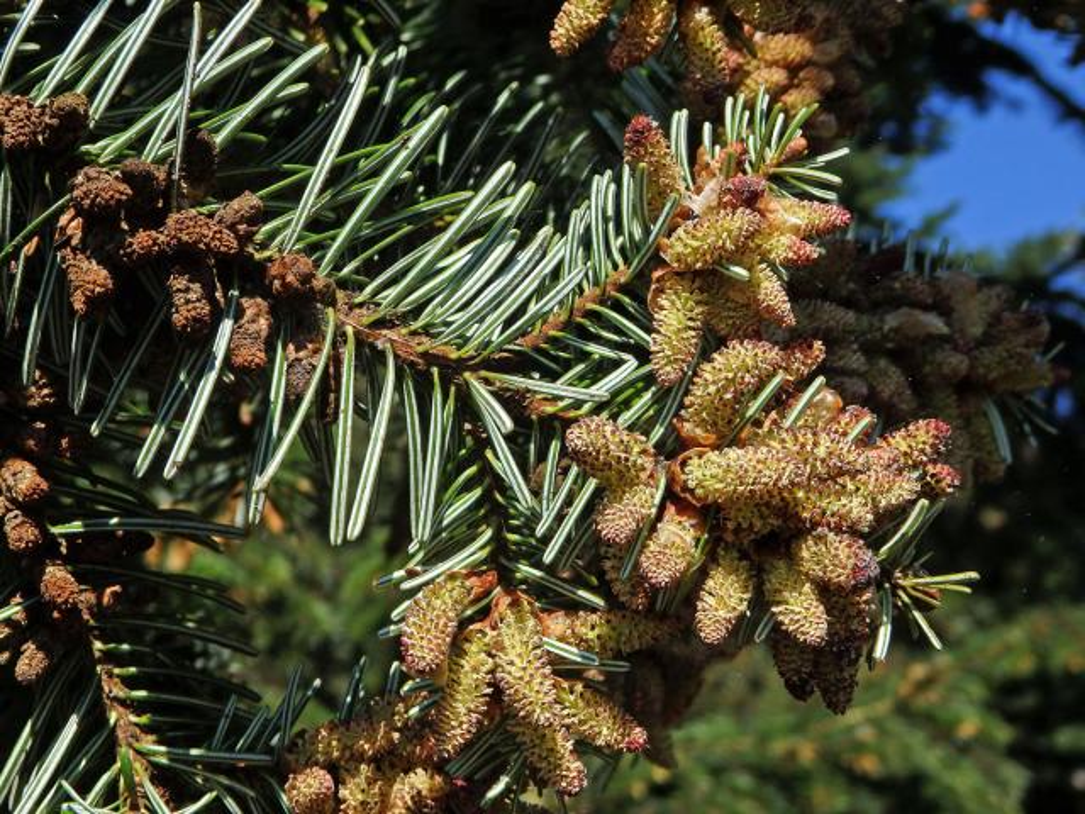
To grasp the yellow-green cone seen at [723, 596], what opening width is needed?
0.7 centimeters
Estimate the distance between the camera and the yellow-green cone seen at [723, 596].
27.4 centimeters
